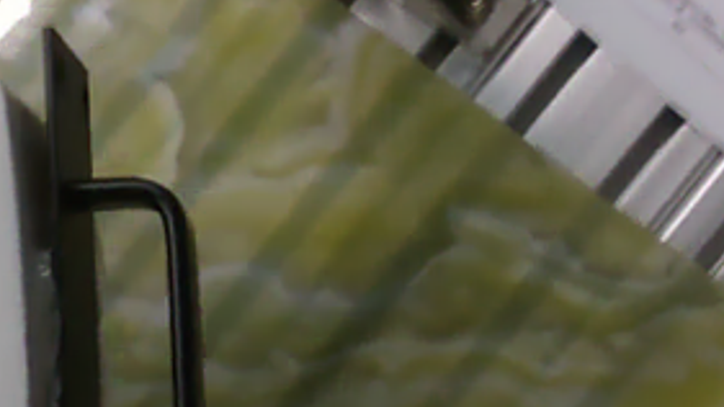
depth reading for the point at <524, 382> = 41 centimeters.
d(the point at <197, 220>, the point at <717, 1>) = 20 centimeters.
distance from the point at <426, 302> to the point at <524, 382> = 4 centimeters.
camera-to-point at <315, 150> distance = 43 centimeters.
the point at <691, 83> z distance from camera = 43 centimeters.
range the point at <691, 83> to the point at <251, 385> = 19 centimeters.
